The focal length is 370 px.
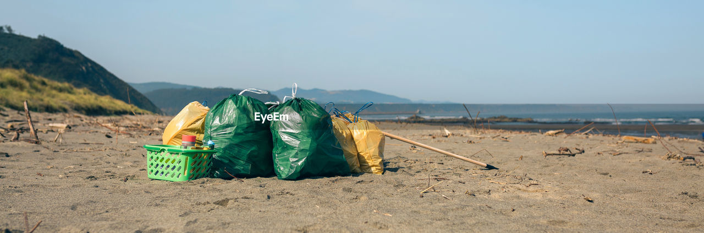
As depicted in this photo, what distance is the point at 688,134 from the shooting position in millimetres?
15578

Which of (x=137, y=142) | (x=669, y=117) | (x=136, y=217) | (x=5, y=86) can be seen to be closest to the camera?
(x=136, y=217)

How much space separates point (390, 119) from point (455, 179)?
961 inches

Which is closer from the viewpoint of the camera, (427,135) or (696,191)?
(696,191)

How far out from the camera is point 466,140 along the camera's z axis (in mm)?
8477

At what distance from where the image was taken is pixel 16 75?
51.6 feet

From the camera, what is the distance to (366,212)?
263cm

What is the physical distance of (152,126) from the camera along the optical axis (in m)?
10.0

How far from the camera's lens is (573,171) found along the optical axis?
460 cm

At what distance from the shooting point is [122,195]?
2920mm

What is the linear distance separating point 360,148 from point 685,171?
3.94m

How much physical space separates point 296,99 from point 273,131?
0.43 meters

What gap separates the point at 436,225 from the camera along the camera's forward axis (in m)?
2.38

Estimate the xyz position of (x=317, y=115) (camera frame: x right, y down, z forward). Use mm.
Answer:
(-342, -5, 3650)

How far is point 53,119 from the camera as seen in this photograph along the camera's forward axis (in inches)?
388

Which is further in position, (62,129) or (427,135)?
(427,135)

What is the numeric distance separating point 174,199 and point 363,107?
237 centimetres

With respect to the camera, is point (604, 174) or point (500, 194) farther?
point (604, 174)

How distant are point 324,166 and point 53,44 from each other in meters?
39.1

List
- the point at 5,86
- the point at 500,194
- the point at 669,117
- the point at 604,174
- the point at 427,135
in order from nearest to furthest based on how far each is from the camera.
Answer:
1. the point at 500,194
2. the point at 604,174
3. the point at 427,135
4. the point at 5,86
5. the point at 669,117

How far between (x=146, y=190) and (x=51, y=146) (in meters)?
3.55

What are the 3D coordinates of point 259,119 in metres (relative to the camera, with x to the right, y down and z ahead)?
(-0.92, 0.03, 3.63)

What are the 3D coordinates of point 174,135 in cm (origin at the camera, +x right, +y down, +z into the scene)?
(-184, 19, 380)
